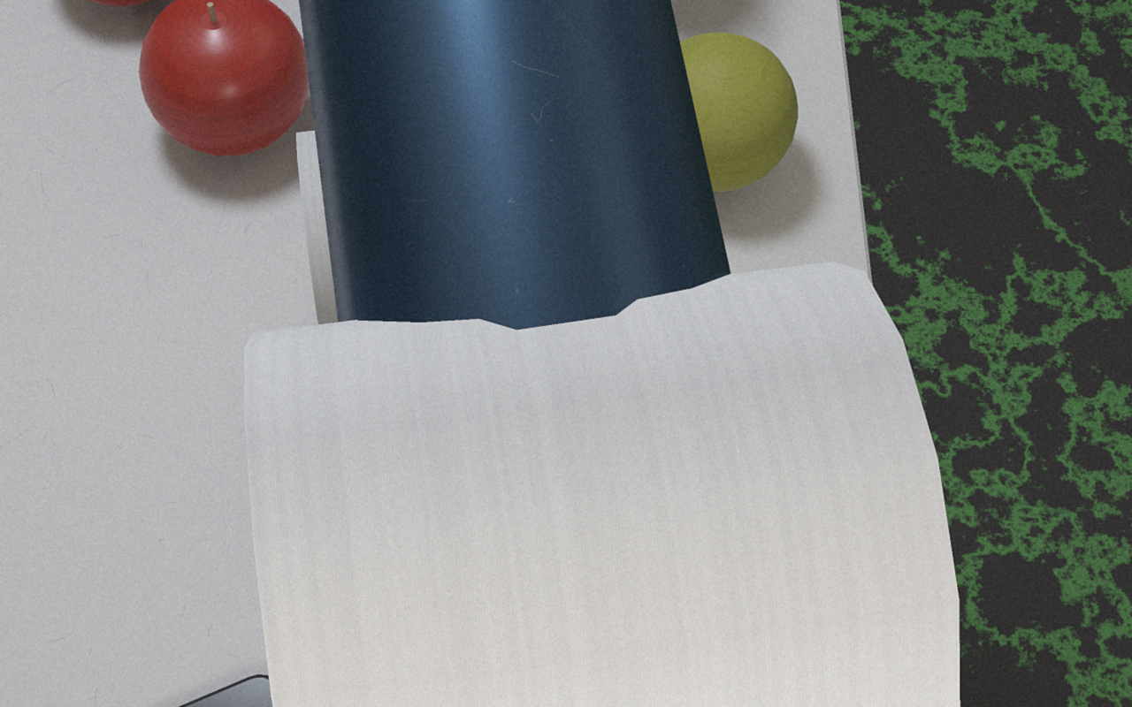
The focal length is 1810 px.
Prompt: I need the actual distance from the spot at (846,27) to the ball near (739,106), not the on-screen one. No need to be exact. Tell me briefly.
Response: Somewhere around 131 cm.

Prompt: Estimate depth: the spot at (550,690). No need to be exact. Answer in a sentence.
Response: I'd say 25 cm.

Prompt: Distance from camera to the ball near (739,106): does it exceed 32 cm?
Response: Yes.

Prompt: How far off is the spot at (267,39) from whoever took this picture? No need to be exact. Tell me briefly.
Response: Looks like 78 cm.

